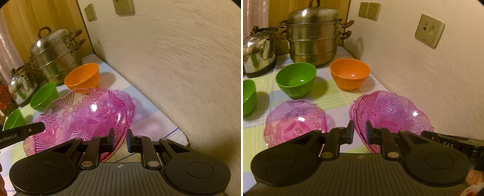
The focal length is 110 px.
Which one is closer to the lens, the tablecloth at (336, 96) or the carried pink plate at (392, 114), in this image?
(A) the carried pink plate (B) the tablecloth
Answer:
(A) the carried pink plate
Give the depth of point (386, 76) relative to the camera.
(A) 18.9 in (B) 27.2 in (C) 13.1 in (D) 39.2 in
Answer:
(A) 18.9 in
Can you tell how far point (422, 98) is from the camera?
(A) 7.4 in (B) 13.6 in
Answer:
(B) 13.6 in
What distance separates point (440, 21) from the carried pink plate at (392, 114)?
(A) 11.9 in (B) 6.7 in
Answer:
(A) 11.9 in
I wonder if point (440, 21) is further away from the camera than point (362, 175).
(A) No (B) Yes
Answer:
(B) Yes
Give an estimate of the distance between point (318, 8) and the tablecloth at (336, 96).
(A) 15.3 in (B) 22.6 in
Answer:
(A) 15.3 in
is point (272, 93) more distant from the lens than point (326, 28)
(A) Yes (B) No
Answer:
(B) No
